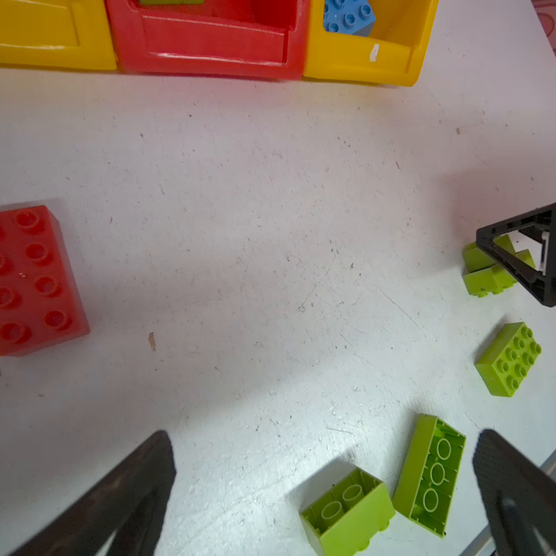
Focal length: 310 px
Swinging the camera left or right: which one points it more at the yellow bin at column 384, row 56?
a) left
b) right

b

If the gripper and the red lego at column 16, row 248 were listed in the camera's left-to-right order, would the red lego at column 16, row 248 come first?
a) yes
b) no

a

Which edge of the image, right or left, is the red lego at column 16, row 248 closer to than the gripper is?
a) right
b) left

b

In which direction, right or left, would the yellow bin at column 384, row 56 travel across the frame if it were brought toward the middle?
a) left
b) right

a

